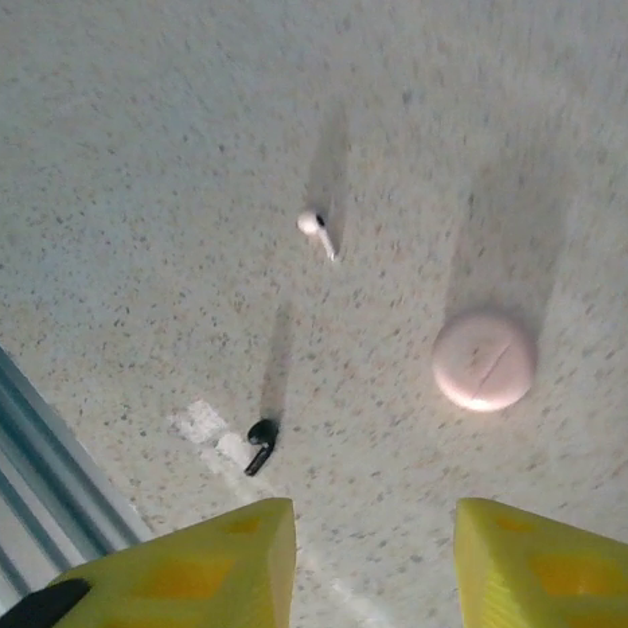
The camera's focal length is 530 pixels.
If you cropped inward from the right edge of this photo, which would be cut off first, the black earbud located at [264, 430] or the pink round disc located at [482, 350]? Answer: The pink round disc
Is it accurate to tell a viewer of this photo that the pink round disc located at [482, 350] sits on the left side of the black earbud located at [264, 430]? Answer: No
